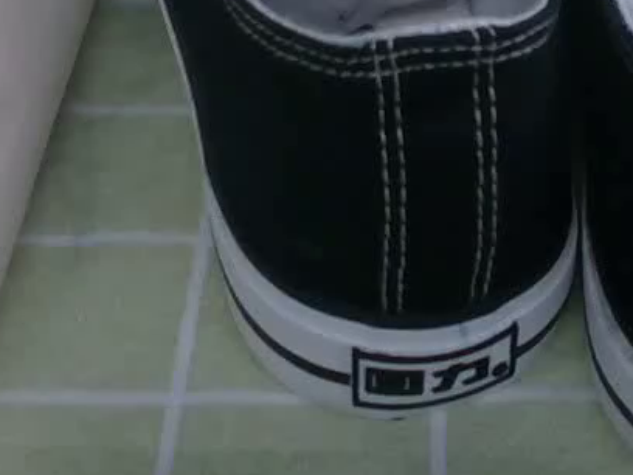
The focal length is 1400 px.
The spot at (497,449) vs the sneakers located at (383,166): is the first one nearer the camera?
No.
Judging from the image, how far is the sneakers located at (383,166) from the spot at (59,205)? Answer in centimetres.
11.7 cm.
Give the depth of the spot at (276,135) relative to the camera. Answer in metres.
0.221 m.
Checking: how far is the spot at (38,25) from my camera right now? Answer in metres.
0.311 m.
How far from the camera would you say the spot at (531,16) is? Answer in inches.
8.2 in.
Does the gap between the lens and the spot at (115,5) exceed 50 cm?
No.
